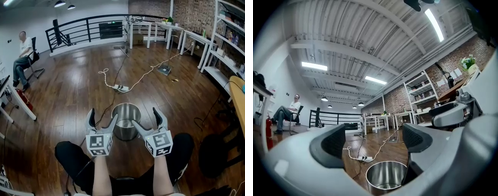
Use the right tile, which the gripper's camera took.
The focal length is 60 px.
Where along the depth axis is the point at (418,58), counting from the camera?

about 2.10 meters

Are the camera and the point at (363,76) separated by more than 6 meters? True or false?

false

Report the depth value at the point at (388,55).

about 2.11 meters

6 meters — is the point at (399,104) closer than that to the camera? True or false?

true

